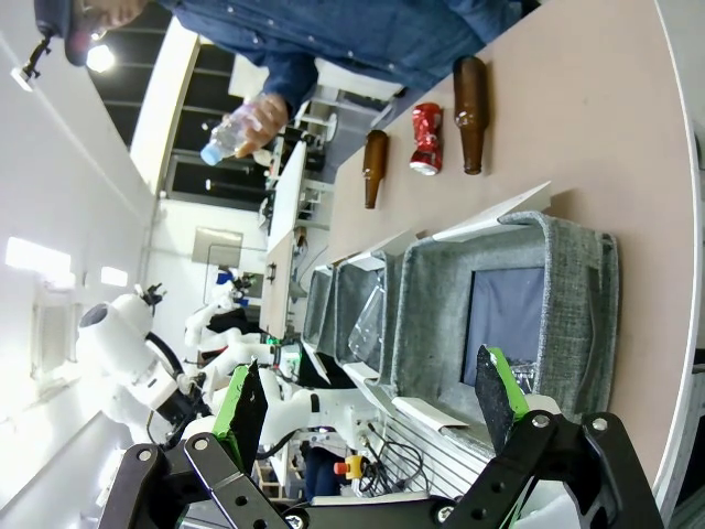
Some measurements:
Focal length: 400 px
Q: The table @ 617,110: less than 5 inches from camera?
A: No.
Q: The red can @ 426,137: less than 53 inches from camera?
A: Yes.
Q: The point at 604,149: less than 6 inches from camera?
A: No.
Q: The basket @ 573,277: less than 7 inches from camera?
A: No.
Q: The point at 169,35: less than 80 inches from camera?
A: No.
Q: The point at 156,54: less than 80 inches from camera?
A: No.
